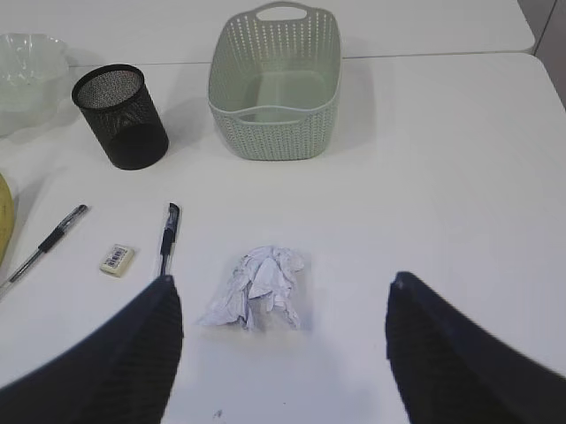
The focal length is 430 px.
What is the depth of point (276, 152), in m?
0.52
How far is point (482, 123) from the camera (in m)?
0.55
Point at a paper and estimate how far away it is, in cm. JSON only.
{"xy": [263, 277], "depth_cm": 40.1}
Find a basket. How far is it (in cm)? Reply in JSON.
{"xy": [274, 83], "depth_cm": 63.1}
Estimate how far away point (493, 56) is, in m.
0.62
